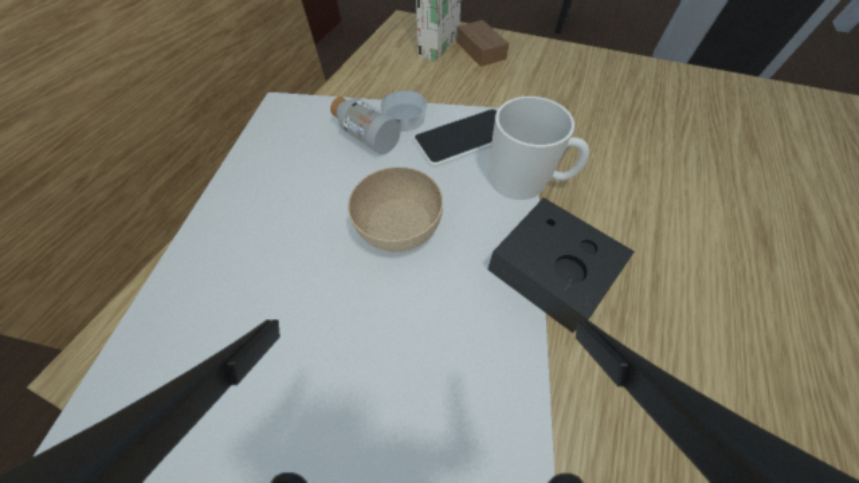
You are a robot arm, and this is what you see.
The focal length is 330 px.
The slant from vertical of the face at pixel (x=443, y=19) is 0°.
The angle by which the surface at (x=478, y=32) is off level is 0°.
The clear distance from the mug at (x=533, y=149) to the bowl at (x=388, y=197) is 3 inches.
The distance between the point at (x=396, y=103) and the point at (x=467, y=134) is 5 inches.
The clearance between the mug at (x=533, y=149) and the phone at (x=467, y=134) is 1 inch.
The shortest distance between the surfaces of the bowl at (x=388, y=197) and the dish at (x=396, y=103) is 5 inches.
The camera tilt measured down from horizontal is 58°.
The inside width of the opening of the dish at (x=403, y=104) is 3 inches.
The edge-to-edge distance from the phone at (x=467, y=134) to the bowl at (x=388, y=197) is 2 inches.
